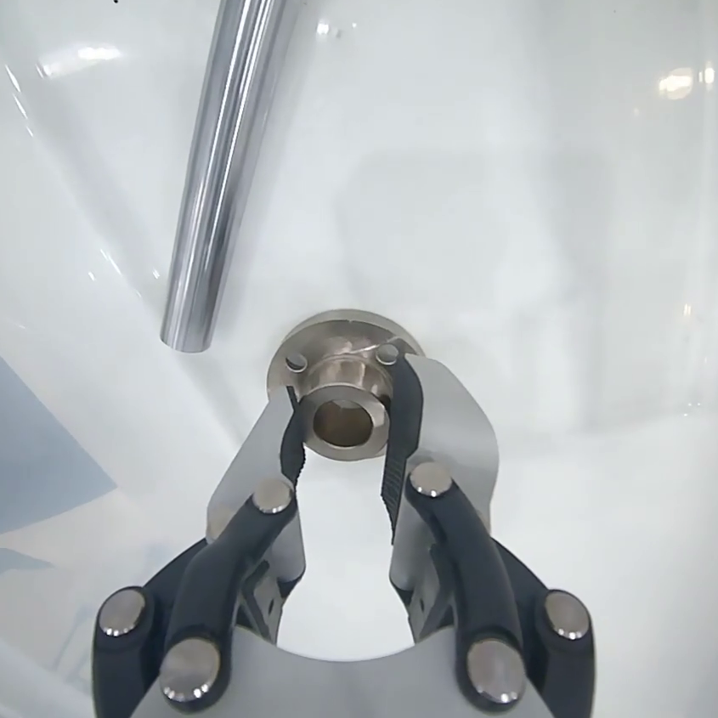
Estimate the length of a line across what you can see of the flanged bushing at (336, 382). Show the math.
Real size: about 5.0 cm
Edges: (311, 447), (364, 312)
Apparent size = sqrt((364 - 311)^2 + (447 - 312)^2) = 145 px
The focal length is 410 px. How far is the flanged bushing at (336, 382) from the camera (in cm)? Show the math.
Depth = focal length * real size / apparent size = 410 * 5.0 / 145 = 14.1 cm
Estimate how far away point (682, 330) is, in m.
0.144
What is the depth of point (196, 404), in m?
0.165
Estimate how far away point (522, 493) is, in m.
0.184
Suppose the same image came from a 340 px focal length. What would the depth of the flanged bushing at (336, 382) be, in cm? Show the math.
Depth = focal length * real size / apparent size = 340 * 5.0 / 145 = 11.7 cm
